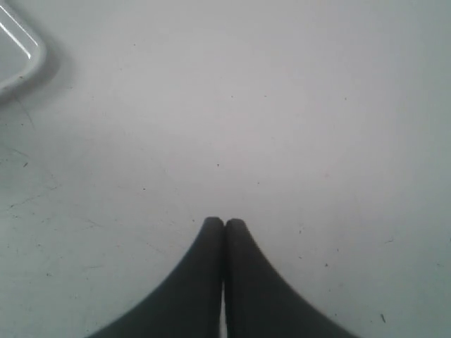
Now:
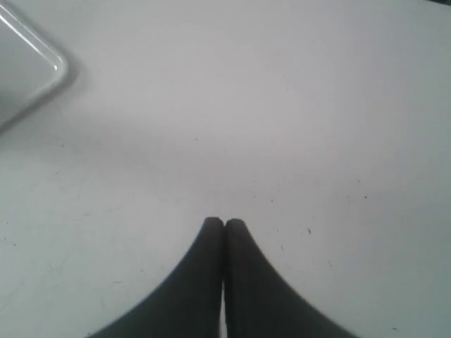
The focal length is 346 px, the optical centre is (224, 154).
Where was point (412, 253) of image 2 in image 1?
out of view
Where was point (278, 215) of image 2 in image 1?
[337, 288]
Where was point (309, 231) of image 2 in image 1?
[385, 316]
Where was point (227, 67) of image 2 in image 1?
[263, 64]
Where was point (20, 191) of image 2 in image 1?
out of view
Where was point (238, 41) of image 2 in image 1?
[278, 30]
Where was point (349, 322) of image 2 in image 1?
out of view
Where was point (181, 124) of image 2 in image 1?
[197, 141]
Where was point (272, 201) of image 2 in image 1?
[327, 264]
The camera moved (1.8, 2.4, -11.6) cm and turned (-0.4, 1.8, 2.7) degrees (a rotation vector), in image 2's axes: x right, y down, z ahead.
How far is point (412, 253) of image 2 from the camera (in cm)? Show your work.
In image 1: out of view, so can't triangulate
Depth ~ 35.4 cm
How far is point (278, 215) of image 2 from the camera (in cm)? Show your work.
In image 1: (337, 288)
Lens distortion: small
With the camera's turn undone = (337, 288) rotated by (0.4, -1.8, -2.7) degrees = (331, 279)
Shift in y = 279 - 215 = 64 px
Pixels from centre = 279 - 154 = 125 px
Depth = (focal length * move down - pixels from centre * move ahead) / shift = (346 * 2.4 - 125 * (-11.6)) / 64 = (830.4 - (-1450)) / 64 = 2280.4 / 64 = 35.6 cm
